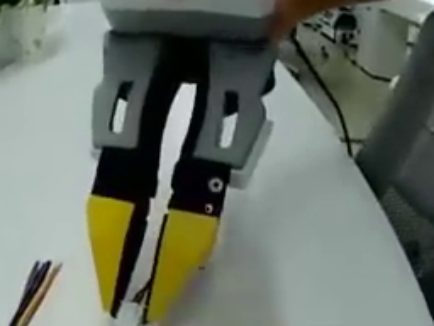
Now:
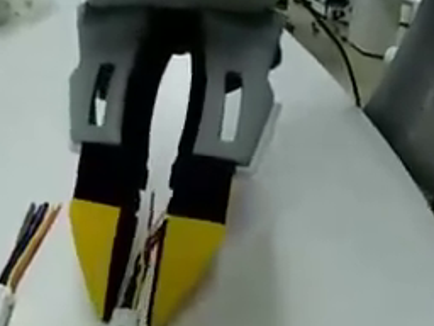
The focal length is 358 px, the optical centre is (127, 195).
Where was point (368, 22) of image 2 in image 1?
[376, 45]
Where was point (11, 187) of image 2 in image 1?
[18, 243]
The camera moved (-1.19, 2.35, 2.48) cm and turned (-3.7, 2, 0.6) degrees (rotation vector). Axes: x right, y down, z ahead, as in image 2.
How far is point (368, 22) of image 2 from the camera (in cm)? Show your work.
Match in image 1: (376, 45)
Lens distortion: too large to triangulate
Depth ≈ 249.0 cm
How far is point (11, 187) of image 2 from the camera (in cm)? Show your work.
Match in image 1: (18, 243)
Lens distortion: too large to triangulate
Depth ≈ 21.7 cm
